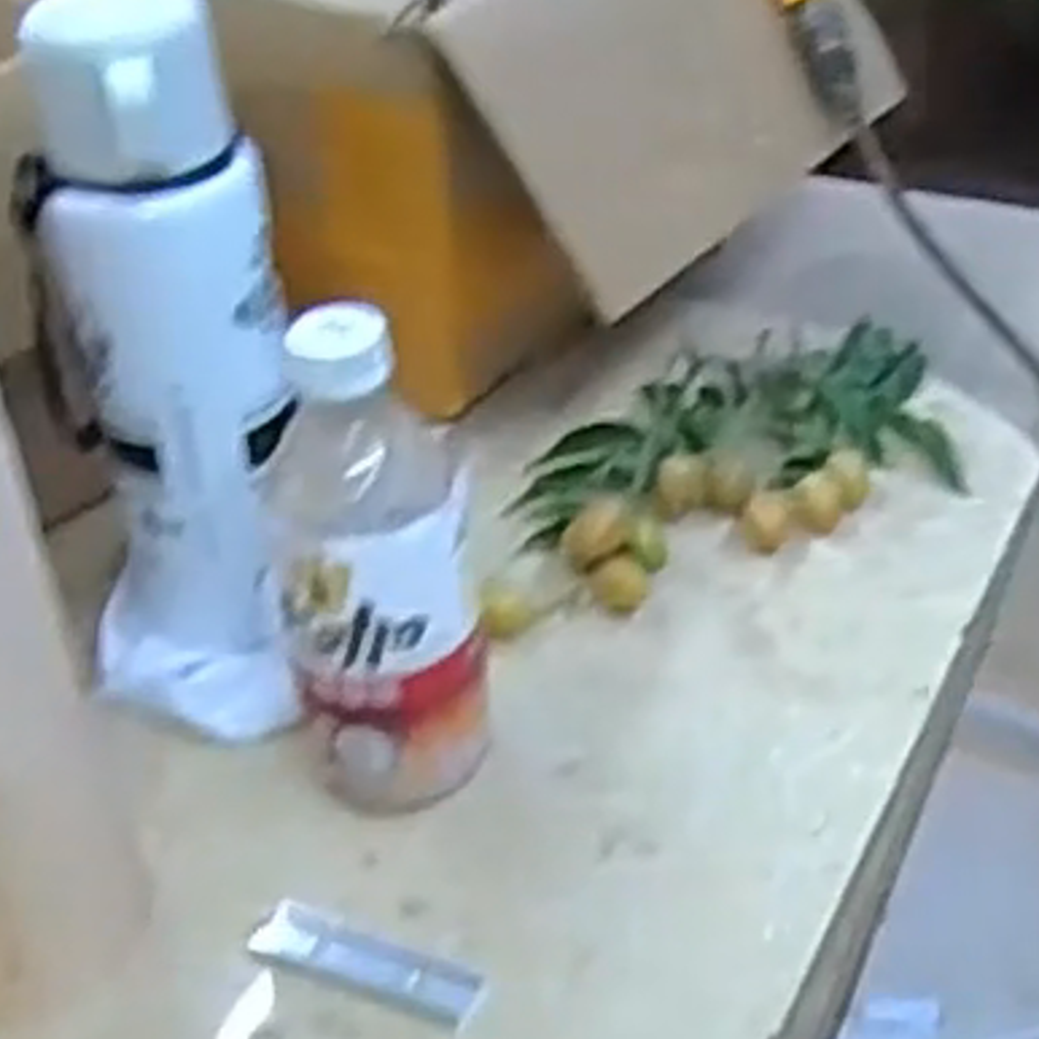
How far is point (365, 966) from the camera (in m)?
0.578
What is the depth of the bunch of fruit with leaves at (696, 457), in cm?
79.1
